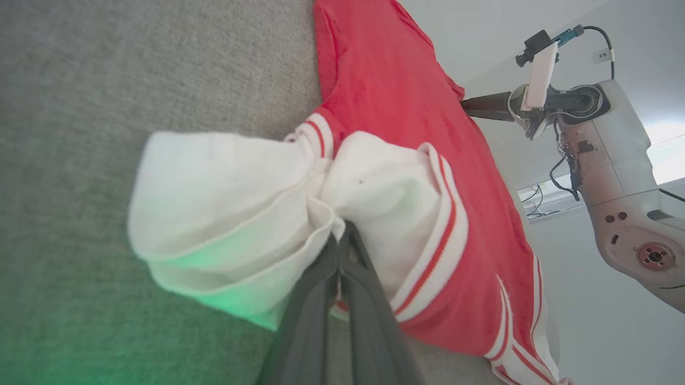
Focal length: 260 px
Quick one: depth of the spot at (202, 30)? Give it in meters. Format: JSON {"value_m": 0.089}
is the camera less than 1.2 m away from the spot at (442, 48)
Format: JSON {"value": true}
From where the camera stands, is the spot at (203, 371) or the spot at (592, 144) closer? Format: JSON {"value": "spot at (203, 371)"}
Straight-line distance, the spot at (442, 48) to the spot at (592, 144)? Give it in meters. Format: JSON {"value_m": 0.447}
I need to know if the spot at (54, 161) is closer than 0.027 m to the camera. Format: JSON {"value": false}
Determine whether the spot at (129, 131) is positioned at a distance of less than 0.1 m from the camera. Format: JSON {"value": true}
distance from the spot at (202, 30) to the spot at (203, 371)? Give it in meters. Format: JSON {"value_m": 0.108}
